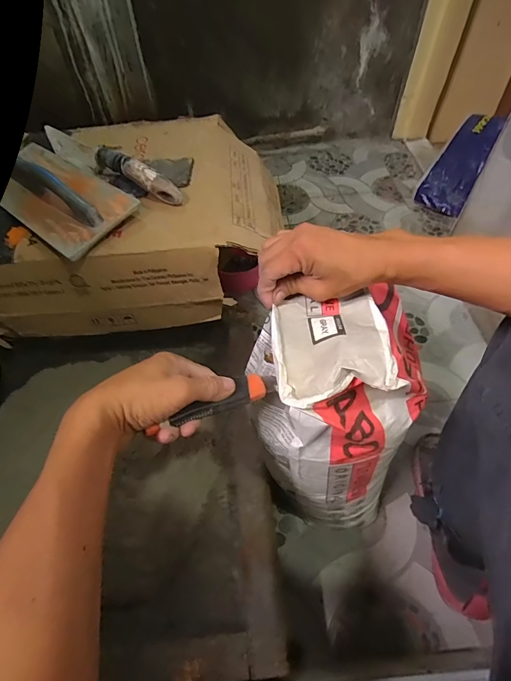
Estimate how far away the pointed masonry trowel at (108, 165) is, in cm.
67.0
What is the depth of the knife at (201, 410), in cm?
36.5
